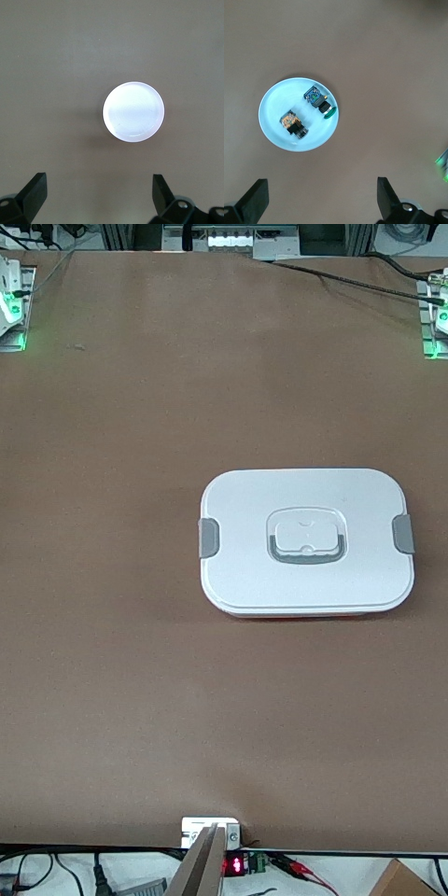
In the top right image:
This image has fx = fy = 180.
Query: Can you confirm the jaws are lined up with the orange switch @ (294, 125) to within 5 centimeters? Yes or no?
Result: No
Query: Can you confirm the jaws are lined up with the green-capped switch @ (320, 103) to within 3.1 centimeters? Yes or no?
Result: No
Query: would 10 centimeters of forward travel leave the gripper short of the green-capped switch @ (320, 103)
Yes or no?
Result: Yes
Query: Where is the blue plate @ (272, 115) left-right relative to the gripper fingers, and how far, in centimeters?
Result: Something like 14.0 centimeters left.
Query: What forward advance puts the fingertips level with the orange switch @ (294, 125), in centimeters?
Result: 26.4 centimeters or so.
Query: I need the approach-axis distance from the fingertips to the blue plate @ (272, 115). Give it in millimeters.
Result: Still 279 millimeters.
